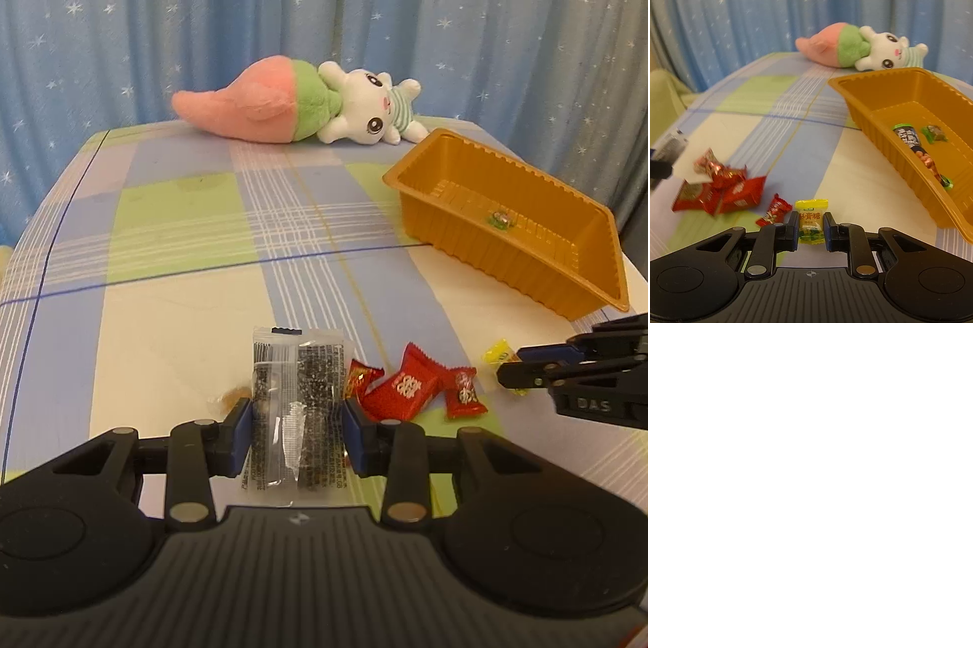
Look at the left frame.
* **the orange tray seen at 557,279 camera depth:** 29.5 centimetres
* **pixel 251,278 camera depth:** 32.2 centimetres
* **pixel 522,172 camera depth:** 40.9 centimetres
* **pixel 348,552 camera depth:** 5.2 centimetres
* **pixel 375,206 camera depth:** 41.3 centimetres
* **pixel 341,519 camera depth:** 6.0 centimetres
